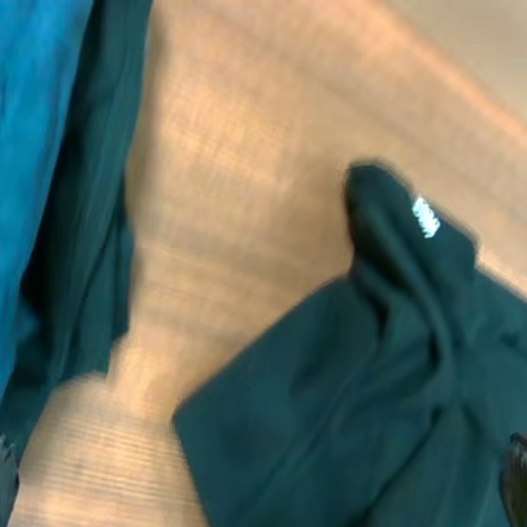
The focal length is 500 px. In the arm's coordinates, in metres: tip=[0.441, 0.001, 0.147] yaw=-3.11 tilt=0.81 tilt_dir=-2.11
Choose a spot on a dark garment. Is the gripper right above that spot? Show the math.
Dark garment: at (346, 431)
Where the gripper would land: (89, 409)
Offset right in the image ≈ 0.132 m
Offset up in the image ≈ -0.012 m
Image right, in the arm's axes = (cos(yaw), sin(yaw)) = (cos(-3.11), sin(-3.11)) = (-1.000, -0.032)
Image up, in the arm's axes = (-sin(yaw), cos(yaw)) = (0.032, -1.000)
Move = offset right × image right + offset up × image up = 0.132 × (-1.000, -0.032) + (-0.012) × (0.032, -1.000) = (-0.132, 0.008) m
Goal = tip + move = (0.441, 0.001) + (-0.132, 0.008) = (0.309, 0.009) m
Distance to move = √((-0.132)² + 0.008²) = 0.132 m
Lined up (within 0.02 m)? 0.132 ≥ 0.02, so no
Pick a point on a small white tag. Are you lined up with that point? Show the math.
Small white tag: at (428, 219)
Where the gripper would land: (89, 409)
Offset right in the image ≈ 0.166 m
Offset up in the image ≈ 0.105 m
Image right, in the arm's axes = (cos(yaw), sin(yaw)) = (cos(-3.11), sin(-3.11)) = (-1.000, -0.032)
Image up, in the arm's axes = (-sin(yaw), cos(yaw)) = (0.032, -1.000)
Move = offset right × image right + offset up × image up = 0.166 × (-1.000, -0.032) + 0.105 × (0.032, -1.000) = (-0.163, -0.110) m
Goal = tip + move = (0.441, 0.001) + (-0.163, -0.110) = (0.278, -0.109) m
Distance to move = √((-0.163)² + (-0.110)²) = 0.197 m
Lined up (within 0.02 m)? 0.197 ≥ 0.02, so no
